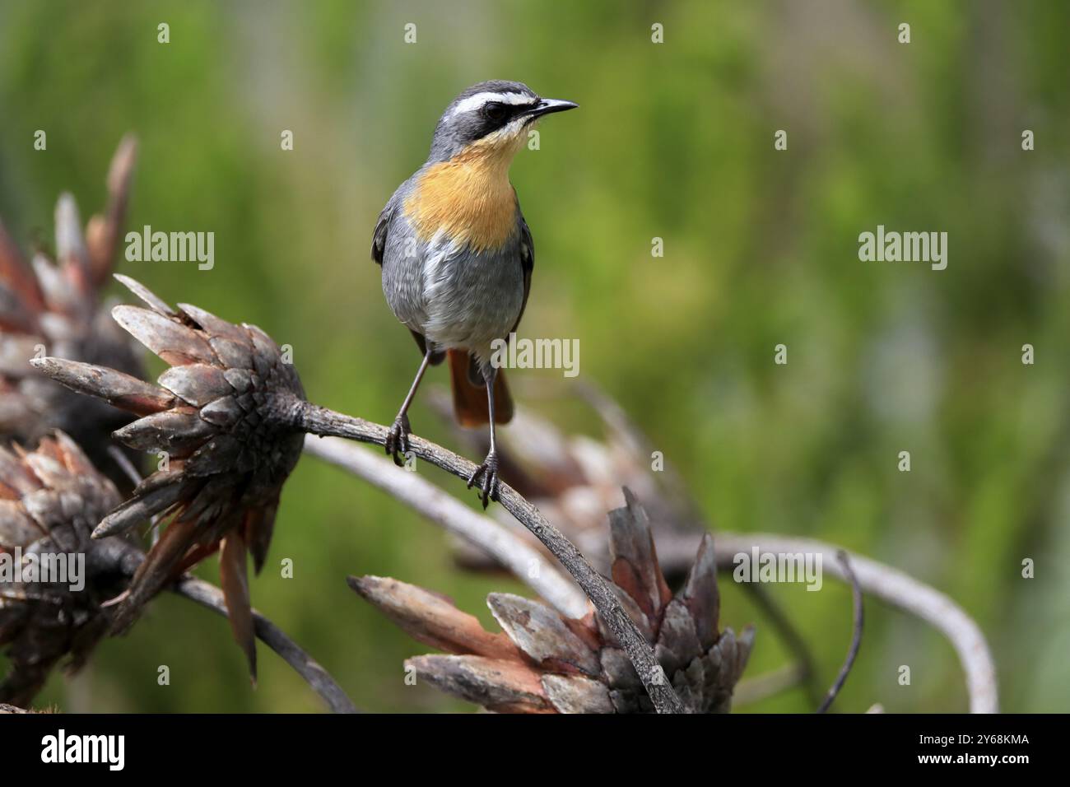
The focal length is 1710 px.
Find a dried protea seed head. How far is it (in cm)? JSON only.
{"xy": [584, 644], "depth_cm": 54.4}
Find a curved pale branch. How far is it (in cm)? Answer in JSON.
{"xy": [894, 595], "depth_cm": 65.7}
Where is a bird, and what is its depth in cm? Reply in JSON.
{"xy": [464, 257], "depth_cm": 64.3}
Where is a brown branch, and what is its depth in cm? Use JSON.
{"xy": [524, 519], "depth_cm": 50.9}
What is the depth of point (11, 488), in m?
0.60
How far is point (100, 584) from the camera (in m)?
0.60
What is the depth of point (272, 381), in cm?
55.4
